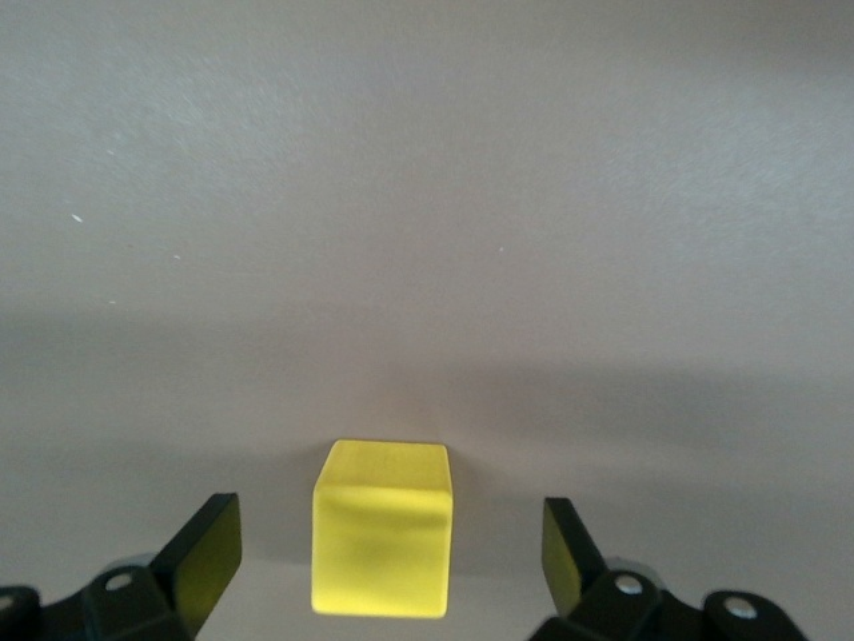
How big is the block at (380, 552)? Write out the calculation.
Physical size ≈ 6.5 cm
Opposite edges: (378, 614), (385, 442)
Apparent size = √((385 − 378)² + (614 − 442)²) = 172 px
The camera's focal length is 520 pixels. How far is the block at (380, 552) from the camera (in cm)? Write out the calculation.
Depth = focal length × physical size / apparent size = 520 × 6.5 / 172 = 19.7 cm
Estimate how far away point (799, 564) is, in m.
0.238
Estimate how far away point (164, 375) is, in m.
0.222
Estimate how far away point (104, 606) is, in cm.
9.8
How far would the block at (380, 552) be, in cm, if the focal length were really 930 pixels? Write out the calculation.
Depth = focal length × physical size / apparent size = 930 × 6.5 / 172 = 35.1 cm
